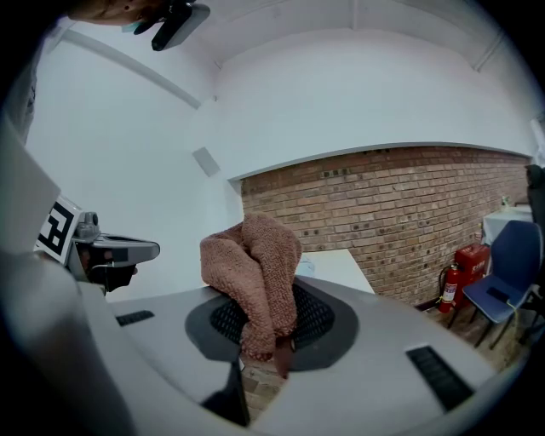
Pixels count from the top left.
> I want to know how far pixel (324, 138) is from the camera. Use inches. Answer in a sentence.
The depth is 30.5 in.
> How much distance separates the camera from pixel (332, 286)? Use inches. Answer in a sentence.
It's roughly 3.3 in from the lens.
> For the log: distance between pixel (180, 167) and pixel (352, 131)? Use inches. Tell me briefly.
Somewhere around 49.3 in.
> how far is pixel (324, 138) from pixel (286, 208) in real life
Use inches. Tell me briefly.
Looks like 23.2 in.
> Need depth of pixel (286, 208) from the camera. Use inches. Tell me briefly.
Maybe 40.7 in.
